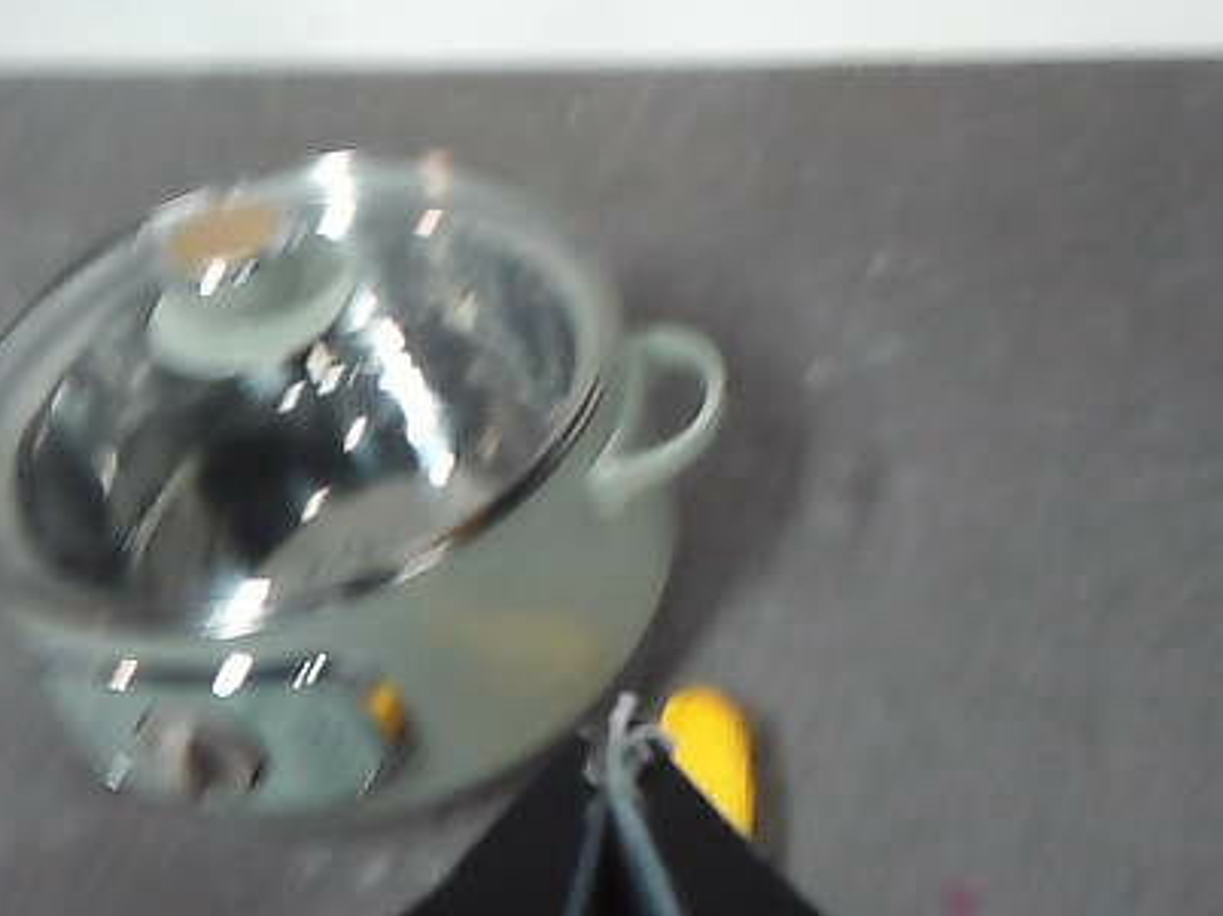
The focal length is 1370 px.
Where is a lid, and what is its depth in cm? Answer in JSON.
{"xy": [333, 388], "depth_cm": 56.9}
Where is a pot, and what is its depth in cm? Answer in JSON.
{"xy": [311, 473], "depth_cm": 58.5}
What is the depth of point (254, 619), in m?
0.402
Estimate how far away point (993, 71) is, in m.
0.761
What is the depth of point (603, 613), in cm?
47.4
